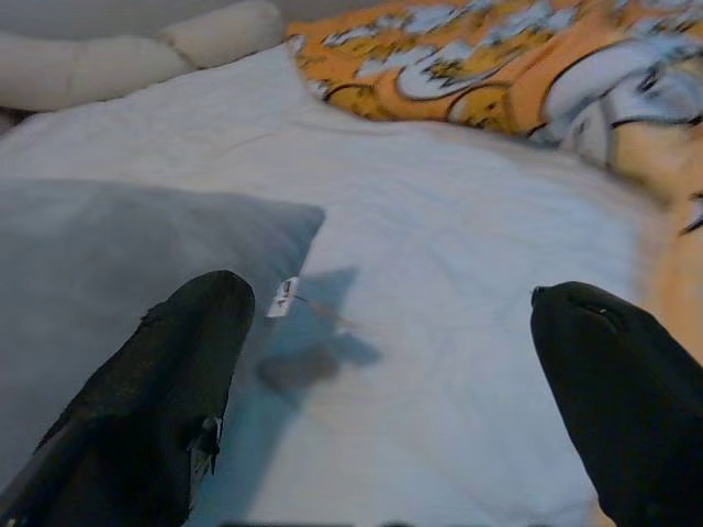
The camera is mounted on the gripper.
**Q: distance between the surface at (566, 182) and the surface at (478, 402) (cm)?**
24.6

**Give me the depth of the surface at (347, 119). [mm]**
646

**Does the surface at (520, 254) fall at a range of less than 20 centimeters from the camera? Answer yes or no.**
No

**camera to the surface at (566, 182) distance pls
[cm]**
41.7

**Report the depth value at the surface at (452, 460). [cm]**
25.6

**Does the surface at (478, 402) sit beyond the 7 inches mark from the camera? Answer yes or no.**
Yes

